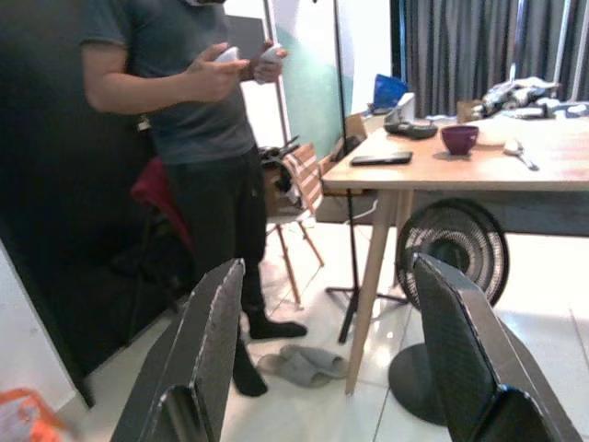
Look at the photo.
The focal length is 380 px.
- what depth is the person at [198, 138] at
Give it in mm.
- 938 mm
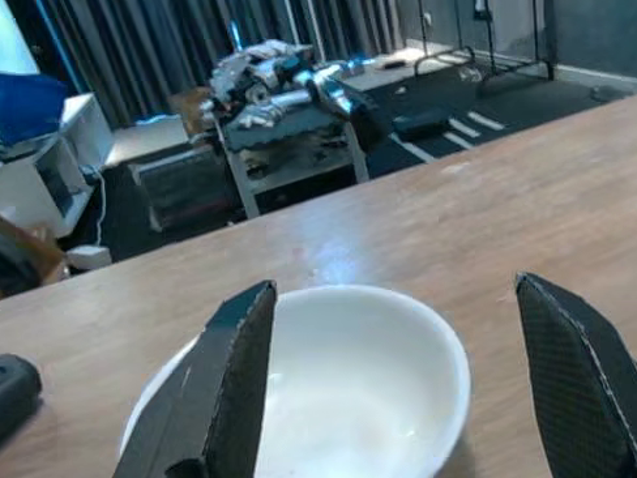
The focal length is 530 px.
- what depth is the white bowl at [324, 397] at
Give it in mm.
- 254 mm
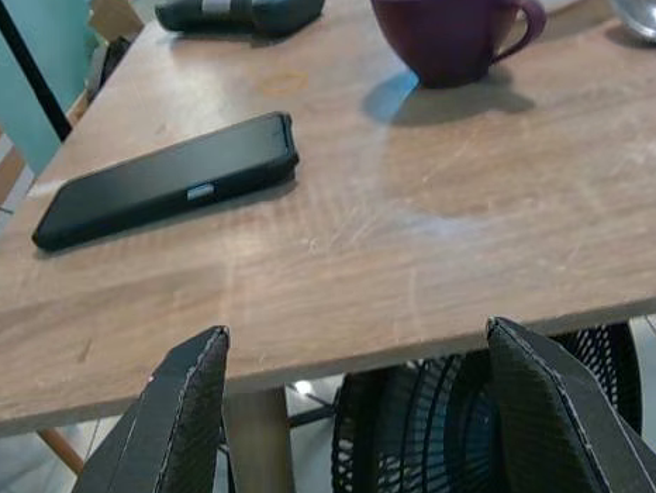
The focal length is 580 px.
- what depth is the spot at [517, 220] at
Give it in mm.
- 253 mm
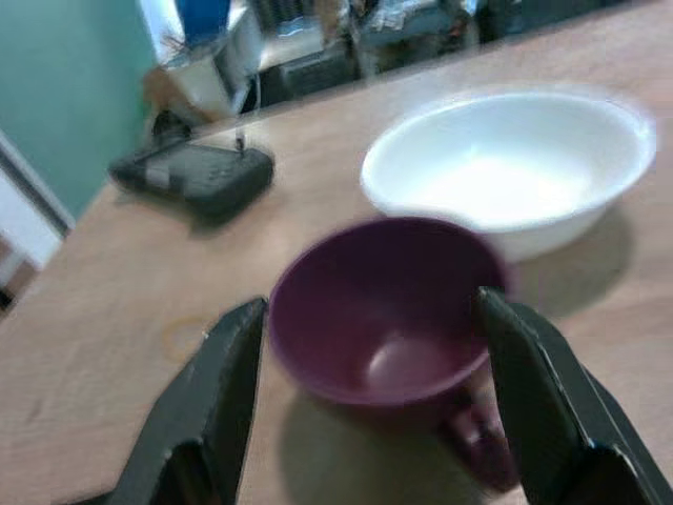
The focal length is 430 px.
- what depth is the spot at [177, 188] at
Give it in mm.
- 378 mm
